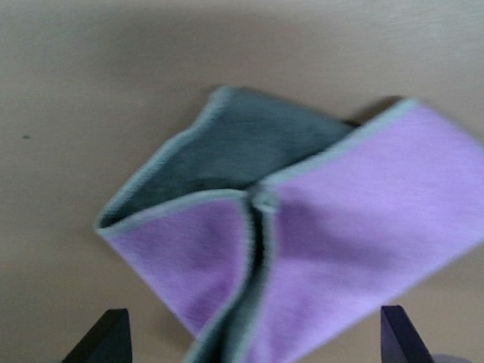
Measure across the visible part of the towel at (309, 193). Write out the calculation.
Physical size ~ 16.7 cm
Opposite edges: (155, 293), (437, 111)
Size in the image = sqrt((437 - 155)**2 + (293 - 111)**2) = 336 px
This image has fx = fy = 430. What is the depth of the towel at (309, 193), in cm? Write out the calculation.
Depth = focal length * physical size / size in the image = 430 * 16.7 / 336 = 21.4 cm
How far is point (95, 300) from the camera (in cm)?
24.0
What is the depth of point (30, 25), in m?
0.19
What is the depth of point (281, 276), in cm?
21.3
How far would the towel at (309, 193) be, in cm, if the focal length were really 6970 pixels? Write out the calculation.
Depth = focal length * physical size / size in the image = 6970 * 16.7 / 336 = 346.4 cm
